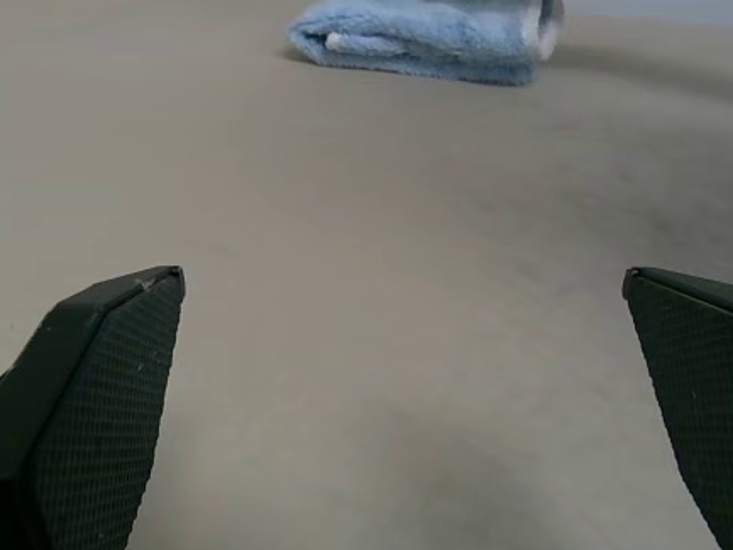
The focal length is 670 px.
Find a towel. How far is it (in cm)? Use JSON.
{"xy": [479, 21], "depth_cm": 39.4}
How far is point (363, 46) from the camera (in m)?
0.407
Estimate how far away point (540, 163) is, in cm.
29.9
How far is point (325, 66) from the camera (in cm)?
42.7
